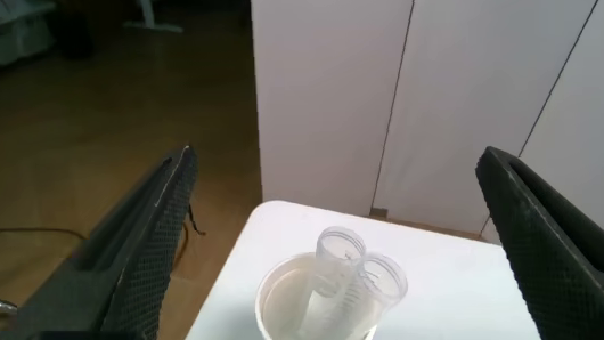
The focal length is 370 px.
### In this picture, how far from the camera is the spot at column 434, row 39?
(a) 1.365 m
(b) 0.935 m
(b)

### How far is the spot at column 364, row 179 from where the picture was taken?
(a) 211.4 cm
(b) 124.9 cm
(b)

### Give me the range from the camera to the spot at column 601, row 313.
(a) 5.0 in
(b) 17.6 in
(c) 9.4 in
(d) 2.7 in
(d)

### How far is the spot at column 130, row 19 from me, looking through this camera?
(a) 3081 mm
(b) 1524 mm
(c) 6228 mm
(a)

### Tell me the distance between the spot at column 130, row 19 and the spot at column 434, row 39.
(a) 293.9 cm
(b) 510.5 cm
(a)

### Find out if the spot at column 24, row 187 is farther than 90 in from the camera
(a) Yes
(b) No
(b)

